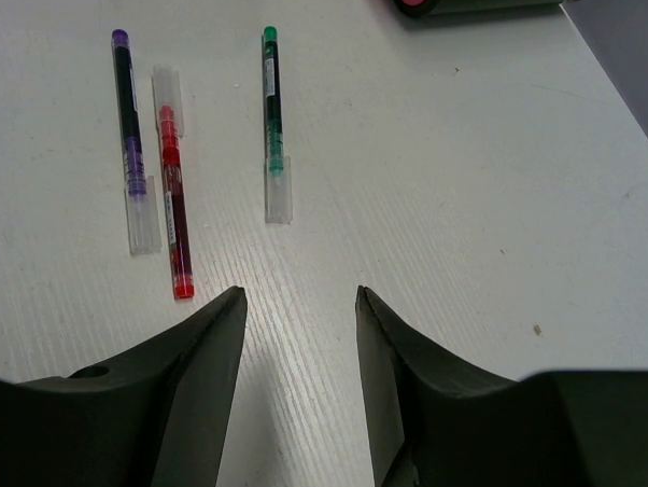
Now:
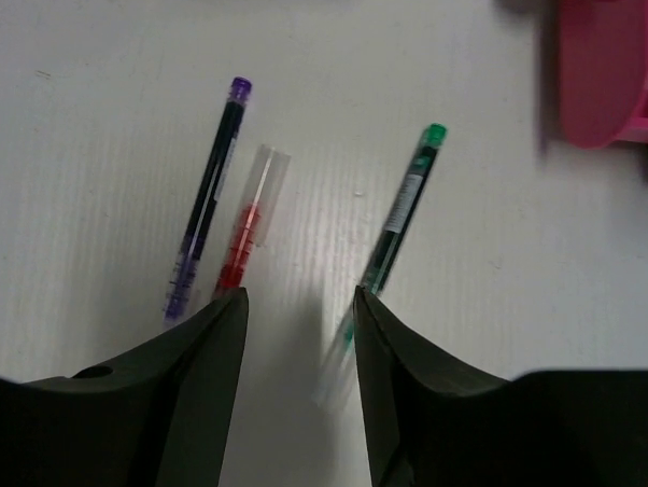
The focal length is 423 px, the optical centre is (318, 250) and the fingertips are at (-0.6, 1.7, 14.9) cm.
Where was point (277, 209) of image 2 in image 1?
[184, 109]
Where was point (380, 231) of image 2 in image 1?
[262, 101]
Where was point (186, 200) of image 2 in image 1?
[113, 121]
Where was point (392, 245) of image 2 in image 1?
[274, 103]
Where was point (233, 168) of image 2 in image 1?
[139, 91]
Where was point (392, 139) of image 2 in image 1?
[243, 46]
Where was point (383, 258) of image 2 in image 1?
[272, 111]
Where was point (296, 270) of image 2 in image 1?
[216, 145]
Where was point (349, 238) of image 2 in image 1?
[243, 115]
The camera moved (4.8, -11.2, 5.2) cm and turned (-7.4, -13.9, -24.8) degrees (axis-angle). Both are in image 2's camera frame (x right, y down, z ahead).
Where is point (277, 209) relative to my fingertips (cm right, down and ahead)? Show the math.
In image 1: (184, 109)
Lens distortion: small
With the camera's turn undone = (184, 109) rotated by (7.4, 13.9, 24.8) degrees = (368, 28)
Shift in y = 28 - 209 = -181 px
Pixels from centre = 28 - 250 = -222 px
Depth = (focal length × move down - pixels from centre × move ahead) / shift = (423 × (-11.2) - (-222) × 5.2) / (-181) = (-4737.6 - (-1154.4)) / (-181) = -3583.2 / (-181) = 19.8 cm
Right of the camera = (x - centre x) × depth / focal length = (277 - 318) × 19.8 / 423 = -1.9 cm
Down from the camera = (y - centre y) × depth / focal length = (209 - 250) × 19.8 / 423 = -1.9 cm
From the fingertips = (right, down, depth) - fingertips = (-1.9, -1.9, 19.8) - (-0.6, 1.7, 14.9) = (-1.3, -3.6, 4.9) cm
If I closed now, would that point be between the fingertips? no
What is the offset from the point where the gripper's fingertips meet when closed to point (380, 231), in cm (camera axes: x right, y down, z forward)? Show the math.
In image 1: (262, 101)
Lens distortion: small
With the camera's turn undone = (262, 101) rotated by (7.4, 13.9, 24.8) degrees = (447, 47)
Shift in y = 47 - 231 = -184 px
Pixels from centre = 47 - 250 = -203 px
Depth = (focal length × move down - pixels from centre × move ahead) / shift = (423 × (-11.2) - (-203) × 5.2) / (-184) = (-4737.6 - (-1055.6)) / (-184) = -3682 / (-184) = 20.0 cm
Right of the camera = (x - centre x) × depth / focal length = (380 - 318) × 20.0 / 423 = 2.9 cm
Down from the camera = (y - centre y) × depth / focal length = (231 - 250) × 20.0 / 423 = -0.9 cm
From the fingertips = (right, down, depth) - fingertips = (2.9, -0.9, 20.0) - (-0.6, 1.7, 14.9) = (3.5, -2.6, 5.1) cm
If I closed now, would that point be between the fingertips? no
